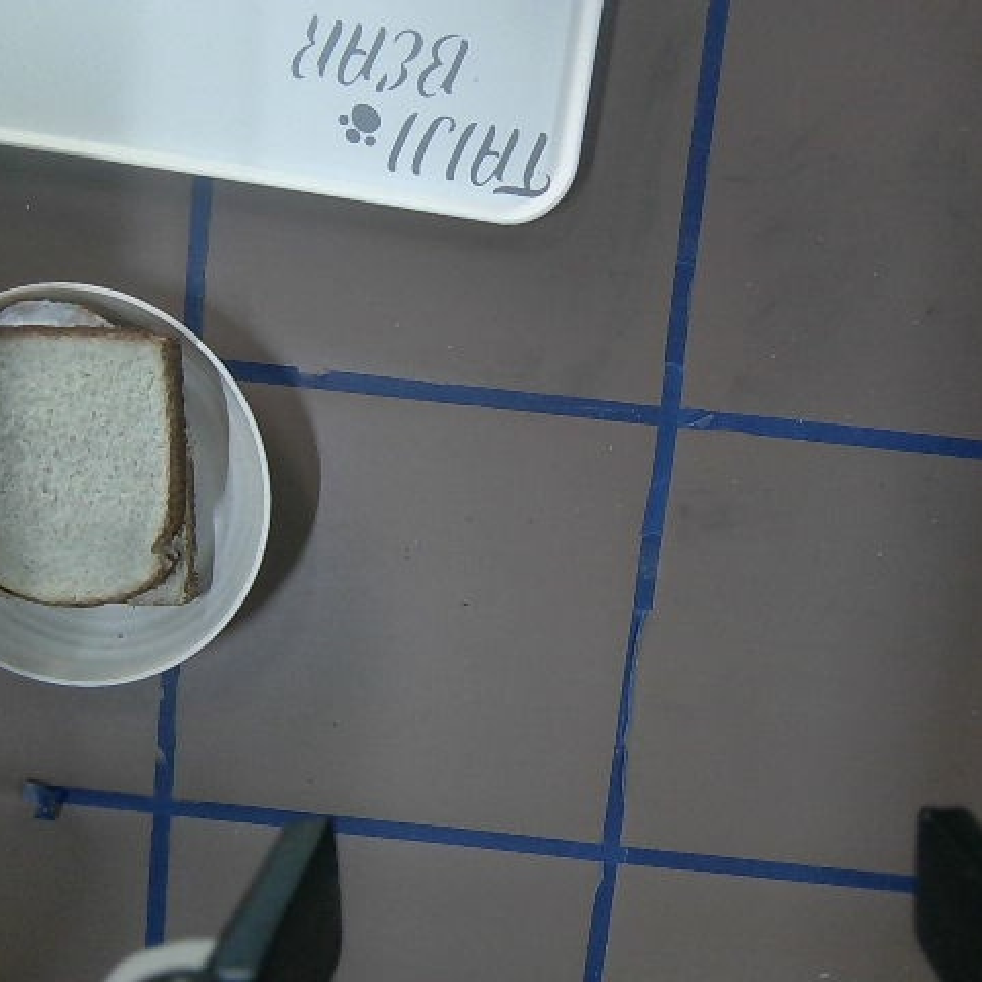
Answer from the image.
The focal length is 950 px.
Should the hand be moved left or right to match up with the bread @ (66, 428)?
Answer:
To center on the bread @ (66, 428), the arm must translate left.
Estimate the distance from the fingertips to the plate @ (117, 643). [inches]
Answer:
The plate @ (117, 643) is located 16.3 in from the end effector's fingertips.
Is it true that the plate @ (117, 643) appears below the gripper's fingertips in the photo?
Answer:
No.
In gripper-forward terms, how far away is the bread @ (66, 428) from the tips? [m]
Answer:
To be level with the bread @ (66, 428), the gripper must still advance 0.296 m.
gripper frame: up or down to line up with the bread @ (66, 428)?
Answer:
To aim directly at the bread @ (66, 428), the end effector must shift, in its own frame, up.
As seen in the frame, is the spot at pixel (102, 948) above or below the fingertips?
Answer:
The spot at pixel (102, 948) appears below the fingertips in the frame.
